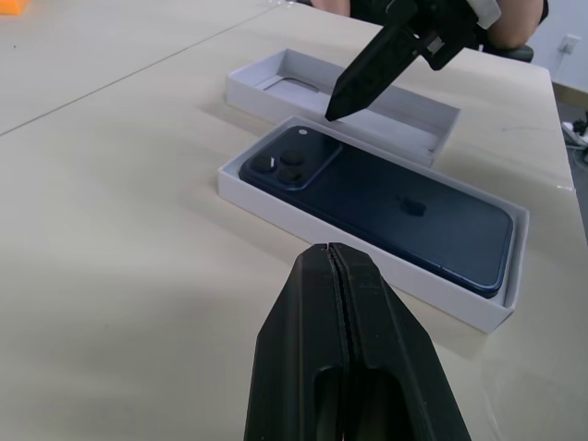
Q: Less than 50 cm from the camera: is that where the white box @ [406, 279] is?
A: Yes.
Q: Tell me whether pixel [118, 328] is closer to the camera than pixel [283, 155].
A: Yes.
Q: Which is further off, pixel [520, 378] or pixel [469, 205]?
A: Pixel [469, 205].
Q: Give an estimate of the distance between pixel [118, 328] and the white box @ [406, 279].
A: 13.5 cm.
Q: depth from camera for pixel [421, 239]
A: 19.2 cm.
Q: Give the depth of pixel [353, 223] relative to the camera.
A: 19.5 cm.
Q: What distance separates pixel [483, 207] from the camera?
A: 22.0 cm.
